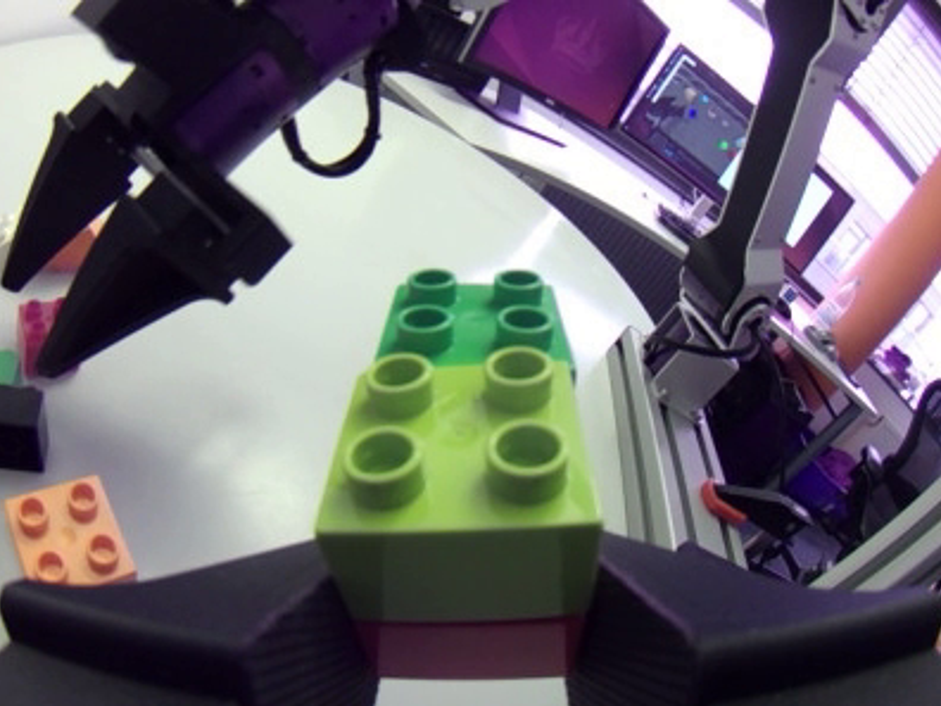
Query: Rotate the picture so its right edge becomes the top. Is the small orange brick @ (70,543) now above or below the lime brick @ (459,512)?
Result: Below
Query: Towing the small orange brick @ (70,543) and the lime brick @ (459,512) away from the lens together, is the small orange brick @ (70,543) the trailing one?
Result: No
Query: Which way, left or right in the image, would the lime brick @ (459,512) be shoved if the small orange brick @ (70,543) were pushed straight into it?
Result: Right
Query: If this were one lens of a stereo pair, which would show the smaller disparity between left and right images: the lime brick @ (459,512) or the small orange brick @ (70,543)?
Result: The small orange brick
